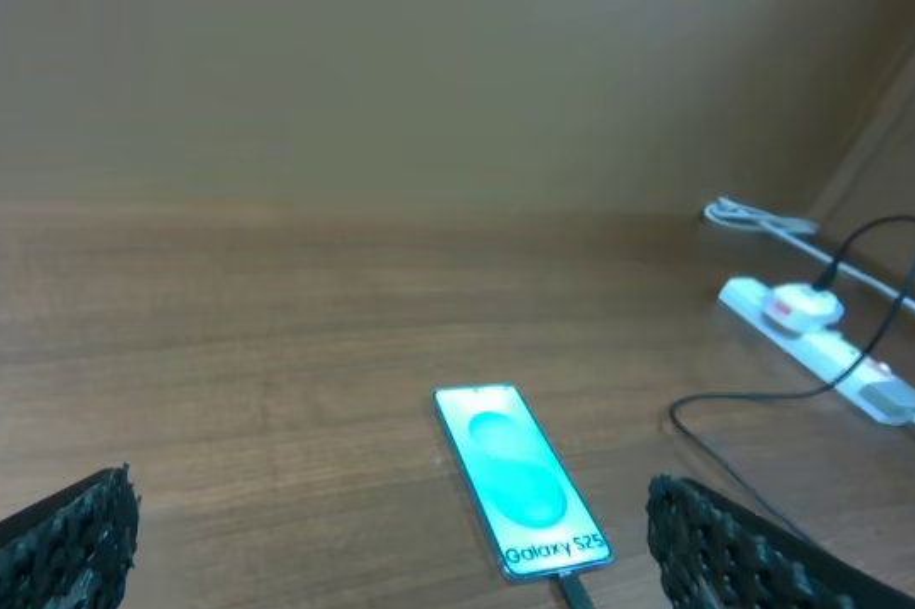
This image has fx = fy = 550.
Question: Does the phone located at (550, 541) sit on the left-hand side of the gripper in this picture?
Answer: No.

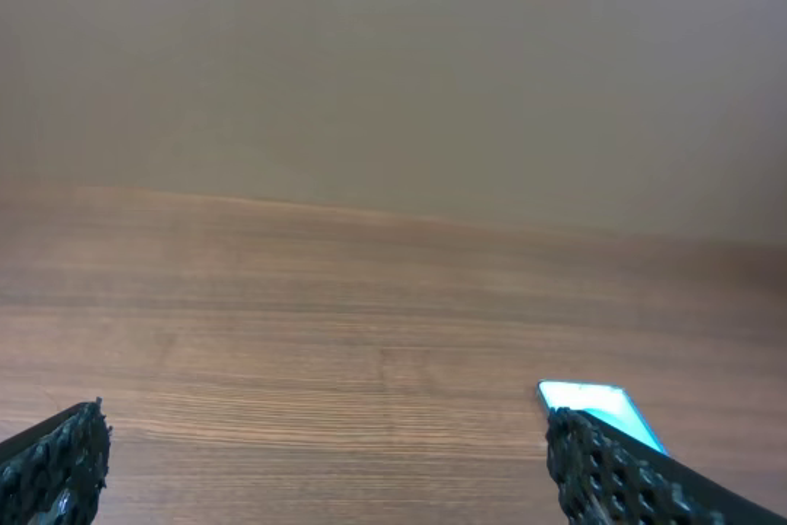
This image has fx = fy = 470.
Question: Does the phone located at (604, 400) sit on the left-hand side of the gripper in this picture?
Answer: No.

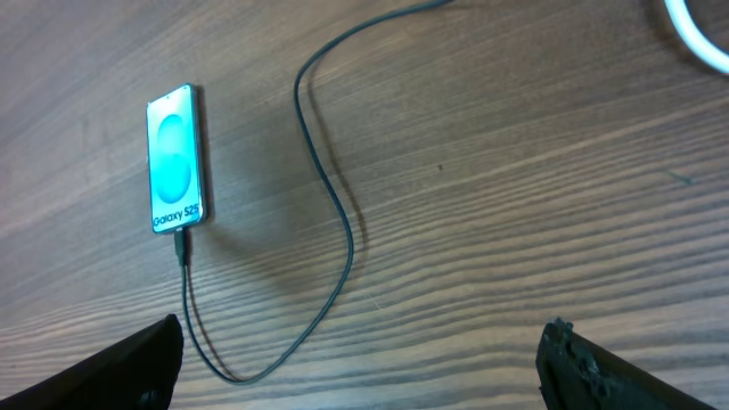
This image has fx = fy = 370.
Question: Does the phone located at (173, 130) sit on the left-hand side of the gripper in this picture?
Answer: Yes.

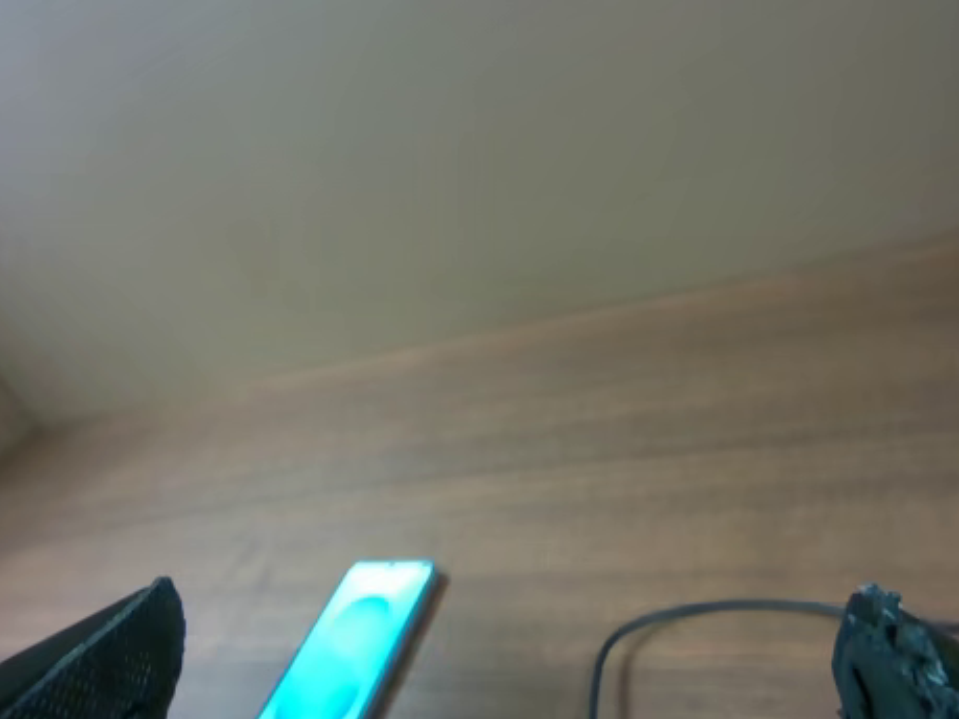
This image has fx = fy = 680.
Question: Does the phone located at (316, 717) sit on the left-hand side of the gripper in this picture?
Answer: Yes.

